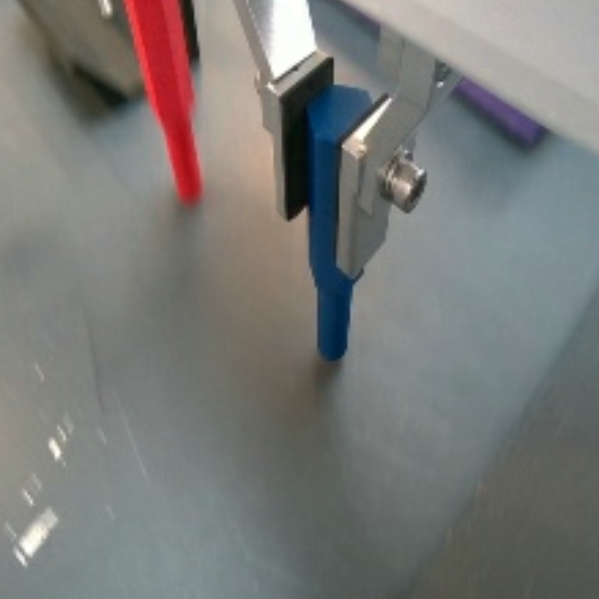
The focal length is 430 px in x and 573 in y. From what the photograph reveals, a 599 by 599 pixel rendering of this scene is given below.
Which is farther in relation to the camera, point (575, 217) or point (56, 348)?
point (575, 217)

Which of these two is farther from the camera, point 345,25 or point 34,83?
point 345,25

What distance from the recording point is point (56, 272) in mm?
232

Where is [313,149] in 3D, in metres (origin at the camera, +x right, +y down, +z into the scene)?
(0.004, -0.035, 0.132)

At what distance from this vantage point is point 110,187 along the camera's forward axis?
0.259 meters

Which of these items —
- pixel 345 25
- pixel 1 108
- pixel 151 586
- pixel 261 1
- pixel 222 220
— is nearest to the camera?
pixel 261 1

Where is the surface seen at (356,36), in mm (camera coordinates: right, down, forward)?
(45, -153, 332)

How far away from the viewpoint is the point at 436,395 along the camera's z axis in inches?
8.11

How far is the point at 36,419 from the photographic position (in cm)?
19.7

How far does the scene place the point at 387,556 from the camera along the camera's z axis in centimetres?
17.5

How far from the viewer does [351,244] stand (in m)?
0.137

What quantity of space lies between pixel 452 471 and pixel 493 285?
0.087 metres

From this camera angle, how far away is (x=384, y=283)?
23.3 cm

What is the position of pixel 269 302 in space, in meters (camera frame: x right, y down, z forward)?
(-0.016, 0.001, 0.227)

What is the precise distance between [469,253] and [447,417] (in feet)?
0.262

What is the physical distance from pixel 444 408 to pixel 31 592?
0.185 m

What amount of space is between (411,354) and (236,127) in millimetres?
161

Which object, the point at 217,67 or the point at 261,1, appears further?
the point at 217,67

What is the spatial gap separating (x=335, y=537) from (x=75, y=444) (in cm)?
12.0

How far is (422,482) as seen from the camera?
0.617 feet

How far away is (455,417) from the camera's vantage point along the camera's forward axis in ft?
0.660

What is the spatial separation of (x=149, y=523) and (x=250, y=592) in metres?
0.048

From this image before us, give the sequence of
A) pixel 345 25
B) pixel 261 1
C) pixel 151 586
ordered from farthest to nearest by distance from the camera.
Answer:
pixel 345 25 → pixel 151 586 → pixel 261 1
